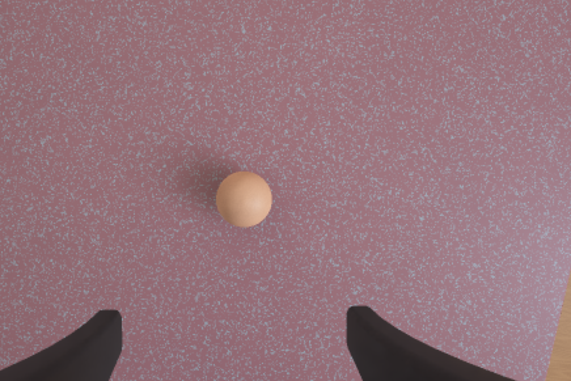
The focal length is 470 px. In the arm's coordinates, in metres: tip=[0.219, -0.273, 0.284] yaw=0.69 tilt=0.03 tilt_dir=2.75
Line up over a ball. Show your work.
Ball: at (244, 199)
Where the gripper would land: (237, 223)
Offset right in the image ≈ 0.005 m
Offset up in the image ≈ 0.017 m
Image right, in the arm's axes = (cos(yaw), sin(yaw)) = (cos(0.69), sin(0.69)) = (0.771, 0.637)
Image up, in the arm's axes = (-sin(yaw), cos(yaw)) = (-0.637, 0.771)
Move = offset right × image right + offset up × image up = 0.005 × (0.771, 0.637) + 0.017 × (-0.637, 0.771) = (-0.007, 0.016) m
Goal = tip + move = (0.219, -0.273) + (-0.007, 0.016) = (0.212, -0.257) m
Distance to move = √((-0.007)² + 0.016²) = 0.017 m
Lined up before the move (within 0.02 m)? 0.017 < 0.02, so yes
